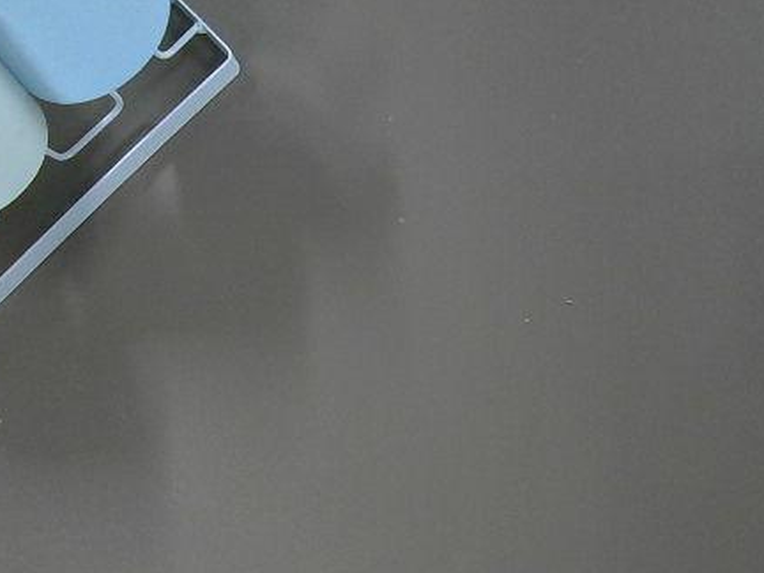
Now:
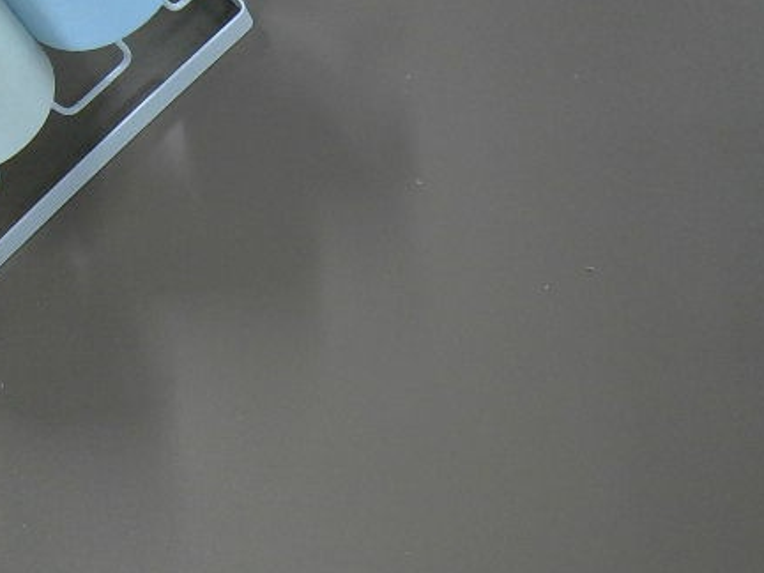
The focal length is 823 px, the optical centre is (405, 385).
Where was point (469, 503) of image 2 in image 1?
[455, 531]
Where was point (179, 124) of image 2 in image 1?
[170, 166]
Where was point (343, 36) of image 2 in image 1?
[328, 80]
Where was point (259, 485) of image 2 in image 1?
[250, 516]
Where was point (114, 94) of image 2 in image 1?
[106, 139]
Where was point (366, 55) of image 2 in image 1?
[350, 98]
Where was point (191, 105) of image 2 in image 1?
[182, 148]
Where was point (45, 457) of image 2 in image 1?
[41, 491]
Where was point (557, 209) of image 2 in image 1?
[537, 244]
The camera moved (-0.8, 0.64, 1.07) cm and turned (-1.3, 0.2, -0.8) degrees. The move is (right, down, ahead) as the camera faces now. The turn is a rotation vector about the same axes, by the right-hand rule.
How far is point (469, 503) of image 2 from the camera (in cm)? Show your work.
In image 1: (455, 531)
Lens distortion: small
Corrected for the turn = (455, 531) rotated by (1.3, -0.2, 0.8) degrees = (450, 512)
Shift in x = 450 - 469 = -19 px
Pixels from centre = 450 - 405 = 45 px
Depth = (focal length × move right - pixels from centre × move ahead) / shift = (823 × (-0.8) - 45 × 1.07) / (-19) = (-658.4 - 48.15) / (-19) = -706.55 / (-19) = 37.2 cm
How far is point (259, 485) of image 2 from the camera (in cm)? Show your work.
In image 1: (250, 516)
Lens distortion: small
Corrected for the turn = (250, 516) rotated by (1.3, -0.2, 0.8) degrees = (246, 495)
Shift in x = 246 - 259 = -13 px
Pixels from centre = 246 - 405 = -159 px
Depth = (focal length × move right - pixels from centre × move ahead) / shift = (823 × (-0.8) - (-159) × 1.07) / (-13) = (-658.4 - (-170.13)) / (-13) = -488.27 / (-13) = 37.6 cm
